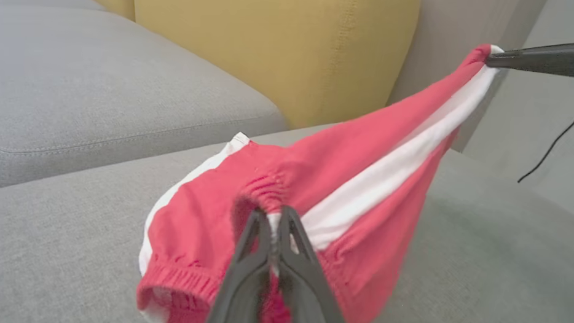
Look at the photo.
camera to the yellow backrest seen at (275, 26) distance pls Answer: Roughly 0.745 m
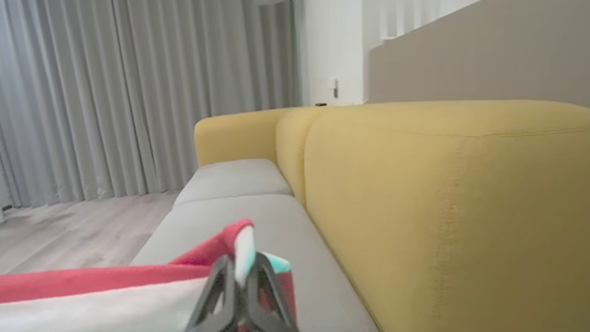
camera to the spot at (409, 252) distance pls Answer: Roughly 0.582 m
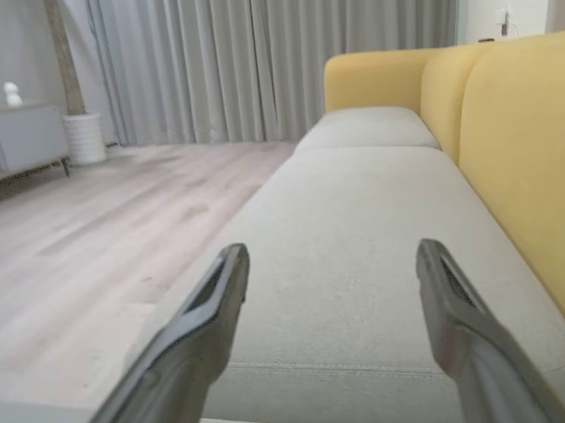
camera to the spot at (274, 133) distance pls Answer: Roughly 3.649 m
